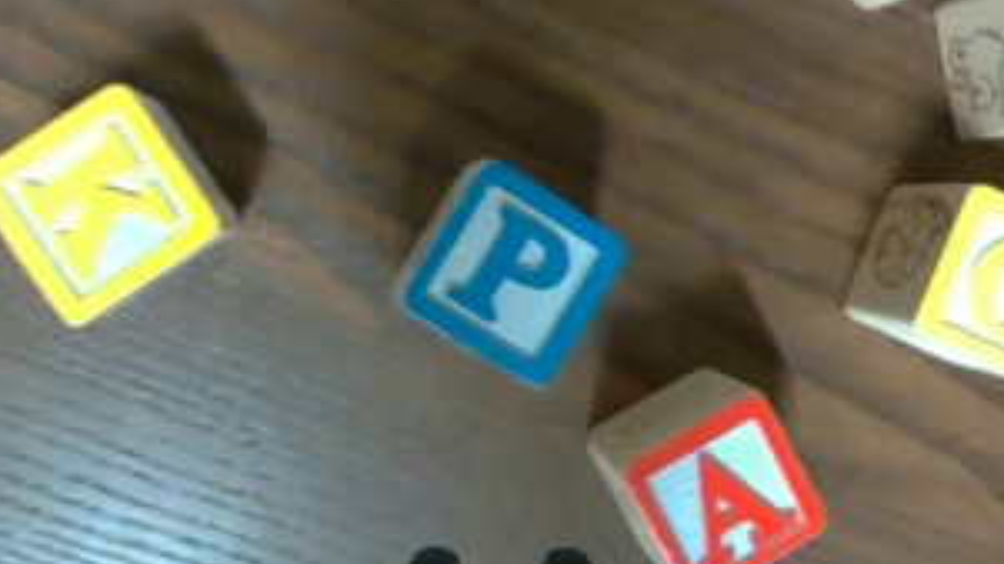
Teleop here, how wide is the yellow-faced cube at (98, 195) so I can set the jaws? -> about 3.2 centimetres
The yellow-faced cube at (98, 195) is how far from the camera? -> about 17.8 centimetres
